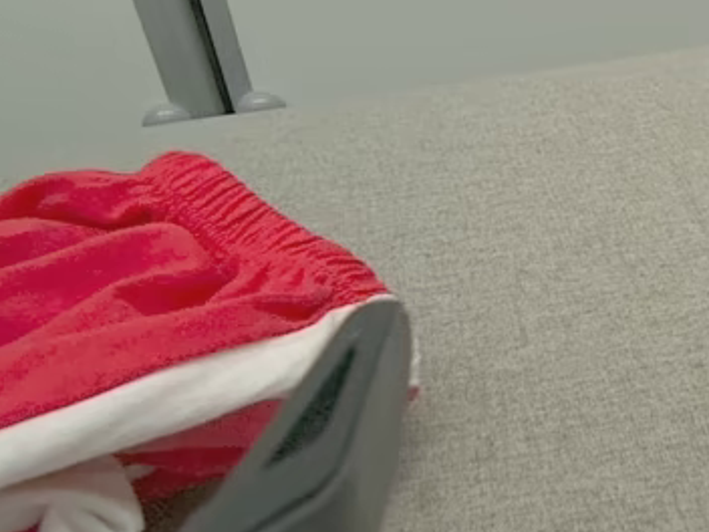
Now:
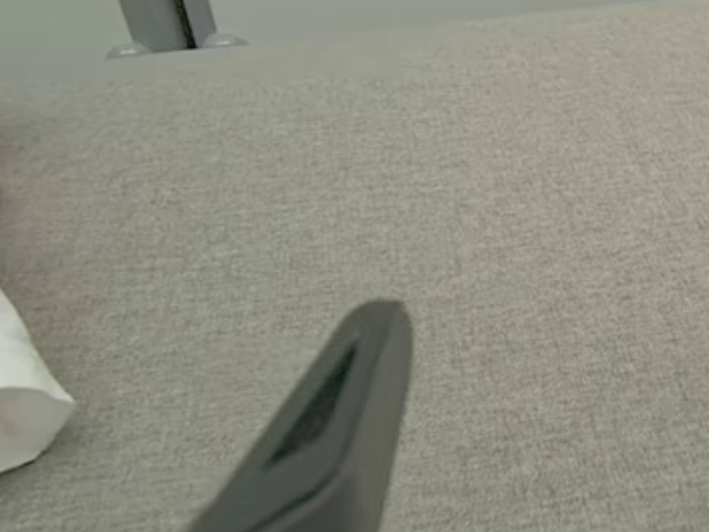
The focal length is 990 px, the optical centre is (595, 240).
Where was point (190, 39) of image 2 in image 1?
[226, 100]
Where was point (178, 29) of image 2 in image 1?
[214, 90]
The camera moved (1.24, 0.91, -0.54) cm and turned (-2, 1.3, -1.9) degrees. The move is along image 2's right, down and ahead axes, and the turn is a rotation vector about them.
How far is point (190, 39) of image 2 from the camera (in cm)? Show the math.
Same point in image 1: (226, 100)
Lens distortion: small
Without the rotation = (226, 100) rotated by (2, -1.3, 1.9) degrees = (203, 50)
Parallax in x = 203 − 190 = 13 px
Pixels from centre = 203 − 595 = -392 px
Depth = (focal length × move right − pixels from centre × move ahead) / parallax = (990 × 1.24 − (-392) × (-0.54)) / 13 = (1227.6 − 211.68) / 13 = 1015.92 / 13 = 78.1 cm
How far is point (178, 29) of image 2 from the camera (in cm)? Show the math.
Same point in image 1: (214, 90)
Lens distortion: small
Without the rotation = (214, 90) rotated by (2, -1.3, 1.9) degrees = (191, 40)
Parallax in x = 191 − 178 = 13 px
Pixels from centre = 191 − 595 = -404 px
Depth = (focal length × move right − pixels from centre × move ahead) / parallax = (990 × 1.24 − (-404) × (-0.54)) / 13 = (1227.6 − 218.16) / 13 = 1009.44 / 13 = 77.6 cm
